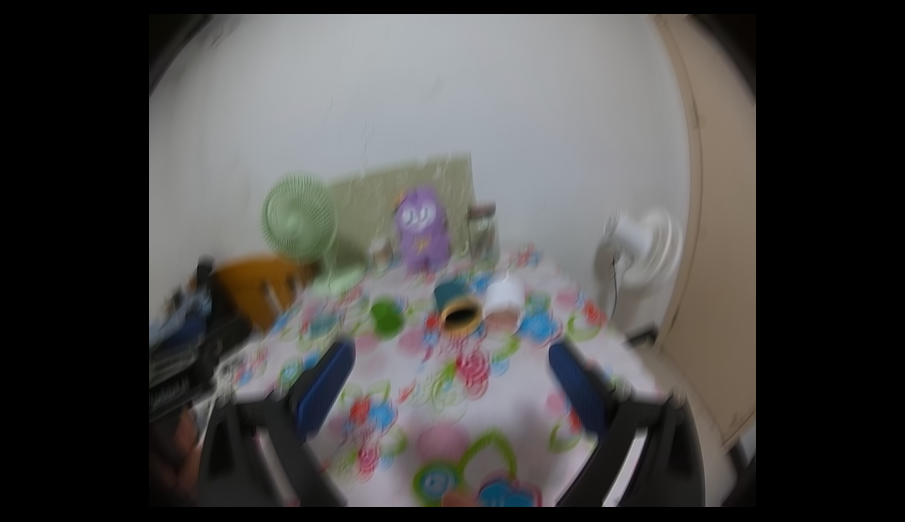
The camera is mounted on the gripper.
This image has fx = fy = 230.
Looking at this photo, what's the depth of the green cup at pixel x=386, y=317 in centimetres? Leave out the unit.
37.3
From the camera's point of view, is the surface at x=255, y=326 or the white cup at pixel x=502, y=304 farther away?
surface at x=255, y=326
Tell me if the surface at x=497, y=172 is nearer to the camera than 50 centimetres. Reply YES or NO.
NO
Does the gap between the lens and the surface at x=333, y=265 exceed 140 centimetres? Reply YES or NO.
NO
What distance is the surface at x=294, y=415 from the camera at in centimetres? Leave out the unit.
5.4
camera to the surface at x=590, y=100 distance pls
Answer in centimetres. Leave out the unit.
51.2
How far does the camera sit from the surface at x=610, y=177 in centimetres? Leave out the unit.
62.5
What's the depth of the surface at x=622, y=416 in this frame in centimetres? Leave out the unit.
4.8
